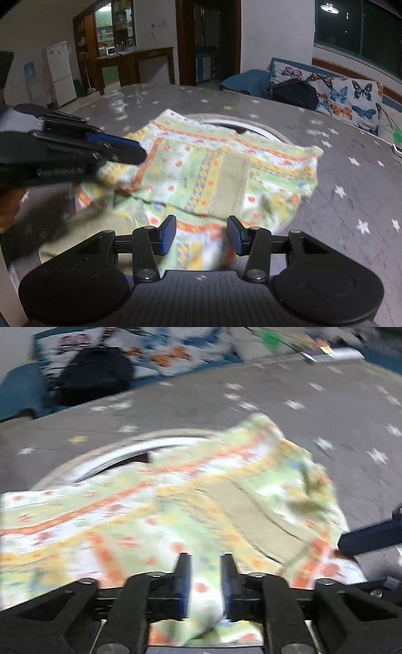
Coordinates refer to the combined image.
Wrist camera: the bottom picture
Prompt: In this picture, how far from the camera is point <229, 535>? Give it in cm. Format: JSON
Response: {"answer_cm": 23.9}

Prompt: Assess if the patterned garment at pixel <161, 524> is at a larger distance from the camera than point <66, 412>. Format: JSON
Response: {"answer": false}

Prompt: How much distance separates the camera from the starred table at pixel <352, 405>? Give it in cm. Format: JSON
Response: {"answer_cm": 43.9}

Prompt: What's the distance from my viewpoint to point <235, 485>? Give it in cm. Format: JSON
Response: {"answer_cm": 30.4}

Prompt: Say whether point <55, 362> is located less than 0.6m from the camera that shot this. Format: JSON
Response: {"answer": false}

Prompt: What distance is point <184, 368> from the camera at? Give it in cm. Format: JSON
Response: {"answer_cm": 173.3}

